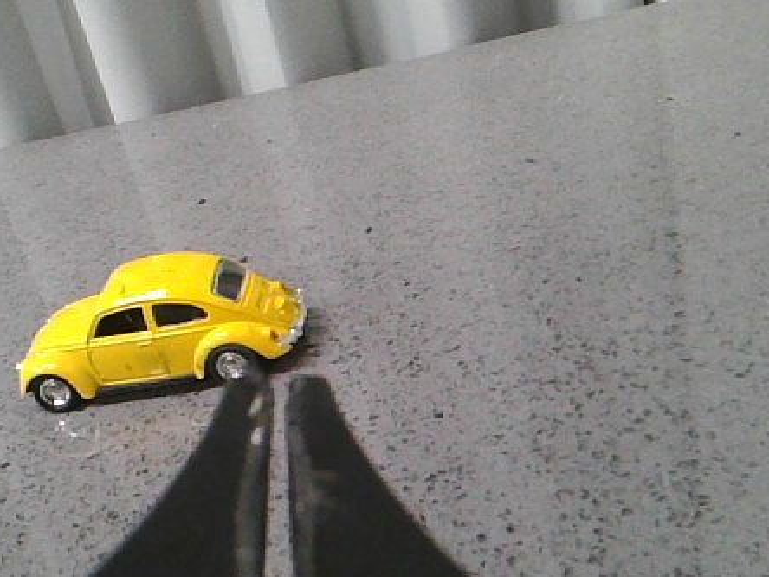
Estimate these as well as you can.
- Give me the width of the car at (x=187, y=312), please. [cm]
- 5 cm
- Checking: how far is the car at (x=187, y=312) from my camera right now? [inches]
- 12 in
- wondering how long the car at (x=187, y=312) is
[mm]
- 101 mm
